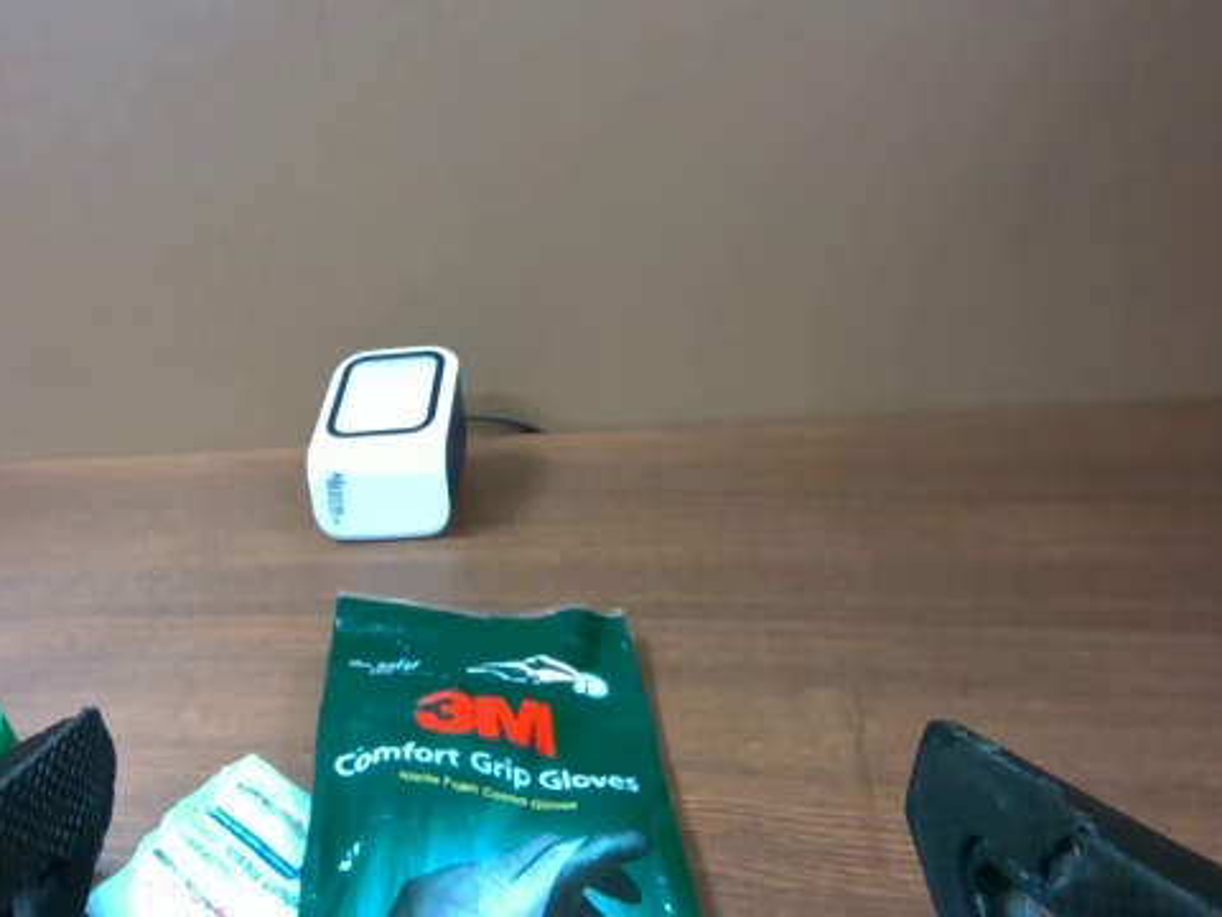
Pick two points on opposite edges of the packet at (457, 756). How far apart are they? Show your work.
Real size ~ 12.8 cm
Edges: (316, 756), (658, 756)
Apparent size = 658 - 316 = 342 px
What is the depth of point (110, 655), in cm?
44.9
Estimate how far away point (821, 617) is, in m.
0.400
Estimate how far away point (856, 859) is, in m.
0.281
